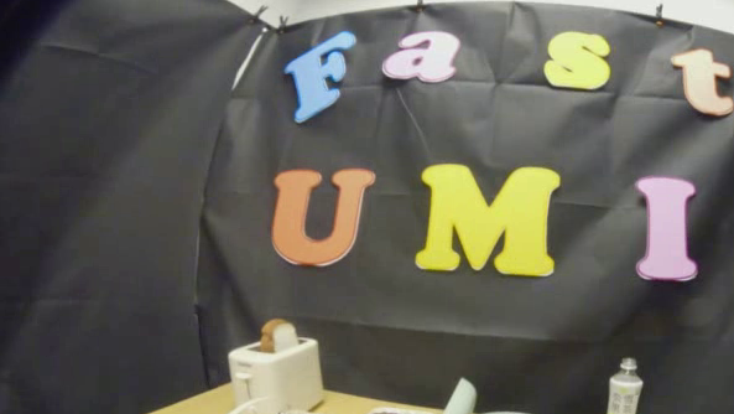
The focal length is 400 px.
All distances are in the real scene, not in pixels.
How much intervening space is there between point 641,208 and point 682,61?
56.9 centimetres

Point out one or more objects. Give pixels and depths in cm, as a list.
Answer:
- toaster (276,371): 69.0 cm

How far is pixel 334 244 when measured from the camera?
106.3 centimetres

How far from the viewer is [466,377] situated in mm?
854

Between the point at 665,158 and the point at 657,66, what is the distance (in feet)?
1.150

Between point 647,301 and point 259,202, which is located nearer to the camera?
point 647,301

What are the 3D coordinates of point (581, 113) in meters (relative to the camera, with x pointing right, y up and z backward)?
(0.516, 0.304, -0.909)

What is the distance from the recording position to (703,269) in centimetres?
67.5

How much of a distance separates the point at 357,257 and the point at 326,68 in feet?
2.291

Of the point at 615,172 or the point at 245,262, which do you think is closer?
the point at 615,172

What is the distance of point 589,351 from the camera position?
0.746 meters

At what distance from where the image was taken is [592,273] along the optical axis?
0.793 metres

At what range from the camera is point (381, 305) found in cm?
98.0

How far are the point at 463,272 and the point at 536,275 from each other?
176mm

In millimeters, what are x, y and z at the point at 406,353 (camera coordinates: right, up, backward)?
(83, -409, -926)

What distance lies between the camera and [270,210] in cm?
116.0

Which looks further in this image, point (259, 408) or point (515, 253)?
point (515, 253)

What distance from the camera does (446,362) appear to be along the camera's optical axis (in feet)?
2.893
